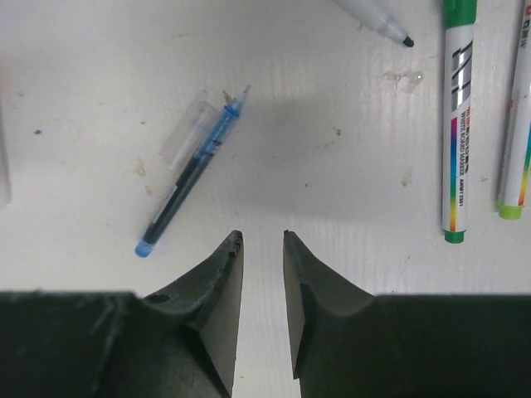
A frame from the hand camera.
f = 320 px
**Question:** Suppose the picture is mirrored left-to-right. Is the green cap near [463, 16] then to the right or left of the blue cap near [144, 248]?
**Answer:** left

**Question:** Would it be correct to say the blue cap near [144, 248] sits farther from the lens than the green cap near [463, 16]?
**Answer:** yes

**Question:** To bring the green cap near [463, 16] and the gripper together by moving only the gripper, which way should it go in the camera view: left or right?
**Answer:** right

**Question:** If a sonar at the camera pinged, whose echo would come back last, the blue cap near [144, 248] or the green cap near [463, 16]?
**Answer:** the blue cap

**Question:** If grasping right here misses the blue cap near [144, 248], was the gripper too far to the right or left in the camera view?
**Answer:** right

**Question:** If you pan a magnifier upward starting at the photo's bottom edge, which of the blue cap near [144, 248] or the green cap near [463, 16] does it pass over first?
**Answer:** the blue cap

